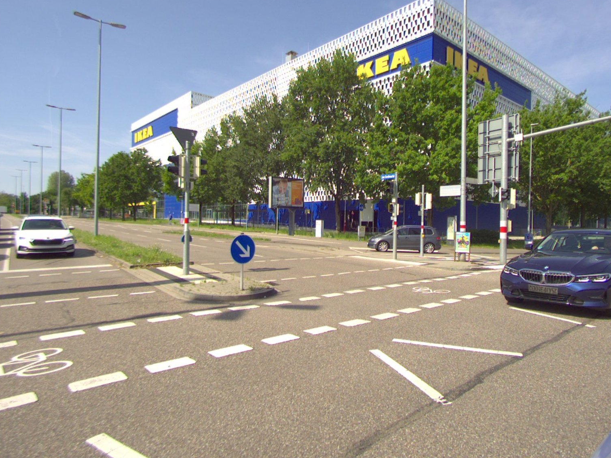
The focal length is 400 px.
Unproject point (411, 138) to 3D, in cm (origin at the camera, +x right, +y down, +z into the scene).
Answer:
(845, -696, 3185)

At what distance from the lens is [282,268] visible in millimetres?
12982

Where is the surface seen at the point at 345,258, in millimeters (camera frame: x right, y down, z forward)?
(1665, 1170, 16567)

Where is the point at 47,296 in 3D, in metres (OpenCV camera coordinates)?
(-5.02, 1.26, 7.94)

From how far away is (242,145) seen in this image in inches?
1983

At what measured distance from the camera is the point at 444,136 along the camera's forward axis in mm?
31927

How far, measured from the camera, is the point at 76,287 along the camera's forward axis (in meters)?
8.93

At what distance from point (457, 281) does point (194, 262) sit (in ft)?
26.7

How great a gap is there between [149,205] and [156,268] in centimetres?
7154

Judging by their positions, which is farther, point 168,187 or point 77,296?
point 168,187

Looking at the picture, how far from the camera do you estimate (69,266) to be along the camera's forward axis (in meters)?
12.5

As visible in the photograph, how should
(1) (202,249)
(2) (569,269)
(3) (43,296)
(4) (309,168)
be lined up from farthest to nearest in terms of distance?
(4) (309,168) > (1) (202,249) > (3) (43,296) > (2) (569,269)

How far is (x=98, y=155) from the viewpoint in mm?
22898

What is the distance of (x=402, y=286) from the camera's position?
9.59 m

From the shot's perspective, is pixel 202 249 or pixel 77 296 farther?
pixel 202 249

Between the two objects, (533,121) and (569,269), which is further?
(533,121)

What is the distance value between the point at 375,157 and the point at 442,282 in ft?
83.1

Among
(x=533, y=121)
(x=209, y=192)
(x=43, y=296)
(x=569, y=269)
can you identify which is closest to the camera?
(x=569, y=269)

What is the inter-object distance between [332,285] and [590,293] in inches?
202

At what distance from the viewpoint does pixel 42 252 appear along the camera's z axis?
1422 cm

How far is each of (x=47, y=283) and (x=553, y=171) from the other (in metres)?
37.6

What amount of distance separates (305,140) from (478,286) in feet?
102

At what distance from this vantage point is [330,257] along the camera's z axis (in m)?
16.9
